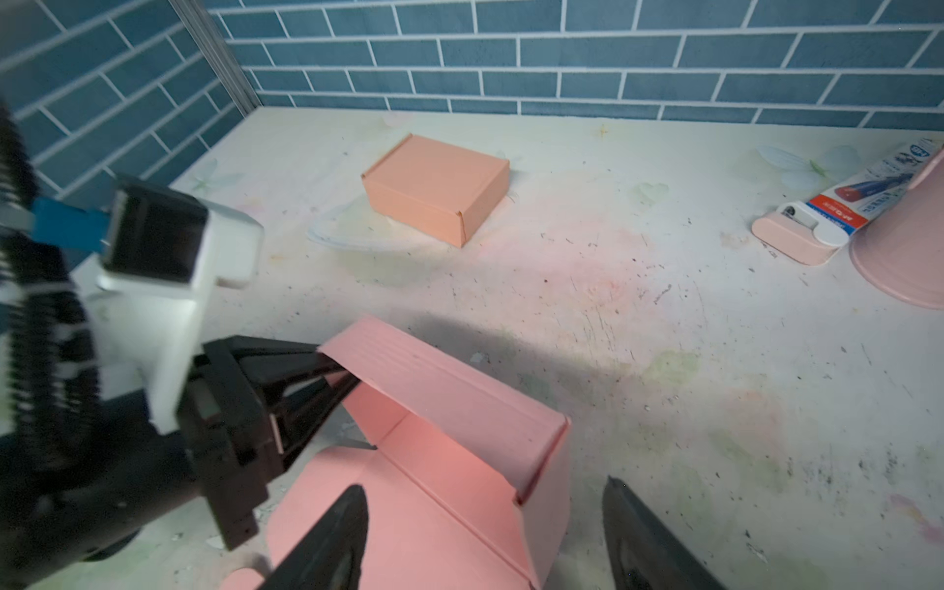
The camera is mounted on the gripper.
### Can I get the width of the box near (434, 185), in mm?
160 millimeters

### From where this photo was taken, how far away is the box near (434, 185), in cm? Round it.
39 centimeters

